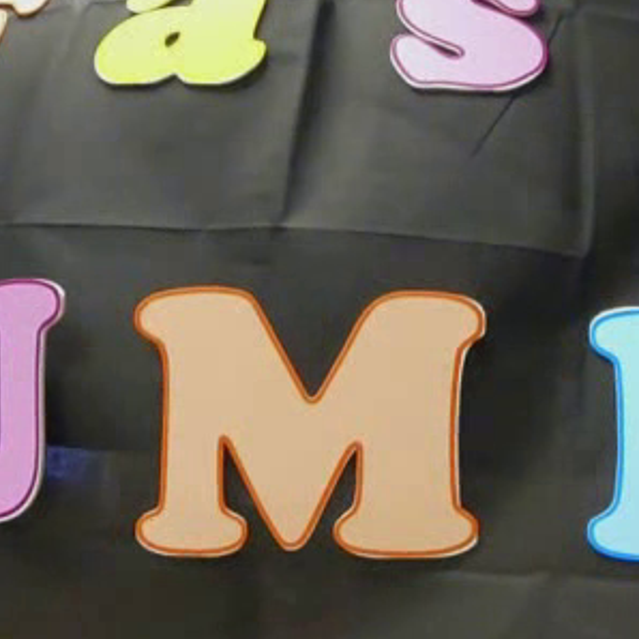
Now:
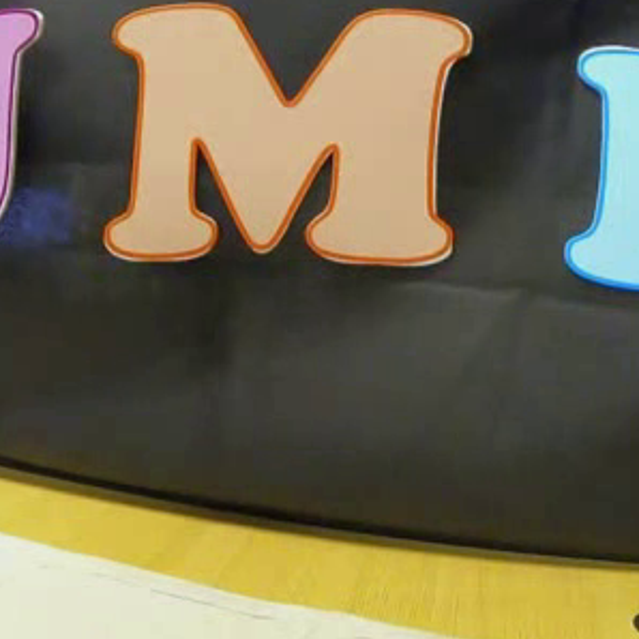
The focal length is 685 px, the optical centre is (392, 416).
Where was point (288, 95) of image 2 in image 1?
[309, 390]
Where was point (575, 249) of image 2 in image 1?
[598, 528]
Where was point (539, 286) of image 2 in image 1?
[564, 567]
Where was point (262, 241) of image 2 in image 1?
[291, 539]
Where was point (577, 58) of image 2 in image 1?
[588, 326]
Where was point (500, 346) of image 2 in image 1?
[529, 623]
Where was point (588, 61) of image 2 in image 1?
[599, 327]
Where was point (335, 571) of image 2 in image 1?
out of view
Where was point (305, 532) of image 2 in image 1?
out of view
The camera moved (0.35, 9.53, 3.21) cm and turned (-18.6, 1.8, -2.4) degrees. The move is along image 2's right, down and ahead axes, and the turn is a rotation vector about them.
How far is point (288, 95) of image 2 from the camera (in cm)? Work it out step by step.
In image 1: (309, 390)
Lens distortion: too large to triangulate
Depth ≈ 55.4 cm
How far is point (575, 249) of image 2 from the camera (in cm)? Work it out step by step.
In image 1: (598, 528)
Lens distortion: too large to triangulate
Depth ≈ 60.7 cm
